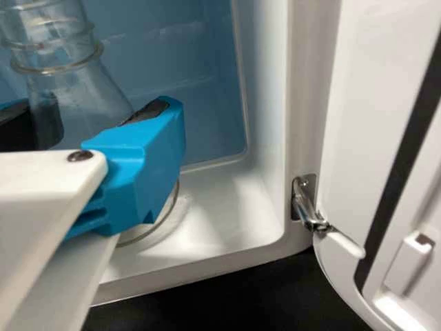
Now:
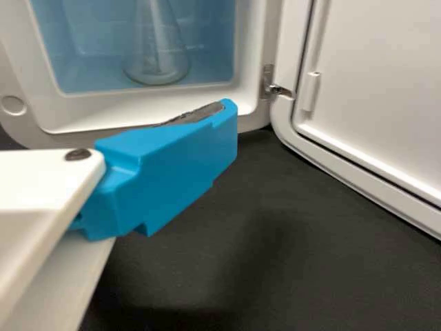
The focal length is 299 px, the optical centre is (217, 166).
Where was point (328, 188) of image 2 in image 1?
out of view
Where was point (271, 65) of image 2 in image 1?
[312, 175]
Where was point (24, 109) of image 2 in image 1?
out of view
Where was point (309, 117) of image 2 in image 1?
[399, 295]
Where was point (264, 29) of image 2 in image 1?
[291, 122]
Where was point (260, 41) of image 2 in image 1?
[284, 138]
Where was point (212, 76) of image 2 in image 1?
[213, 145]
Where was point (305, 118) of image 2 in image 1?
[390, 294]
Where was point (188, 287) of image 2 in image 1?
out of view
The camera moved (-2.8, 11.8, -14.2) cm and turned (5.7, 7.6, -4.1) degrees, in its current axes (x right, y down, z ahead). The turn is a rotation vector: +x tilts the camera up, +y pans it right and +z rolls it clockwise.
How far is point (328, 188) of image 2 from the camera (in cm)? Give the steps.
In image 1: out of view, so can't triangulate
Estimated depth ≈ 26.6 cm
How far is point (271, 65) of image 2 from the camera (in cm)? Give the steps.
In image 1: (312, 175)
Lens distortion: small
With the camera's turn undone = (312, 175) rotated by (-5.7, -7.6, 4.1) degrees = (269, 209)
Disparity in y = 209 - 65 = 144 px
Pixels from centre = 209 - 166 = 43 px
Depth = (focal length * move down - pixels from centre * move ahead) / disparity = (299 * 11.8 - 43 * (-14.2)) / 144 = (3528.2 - (-610.6)) / 144 = 4138.8 / 144 = 28.7 cm
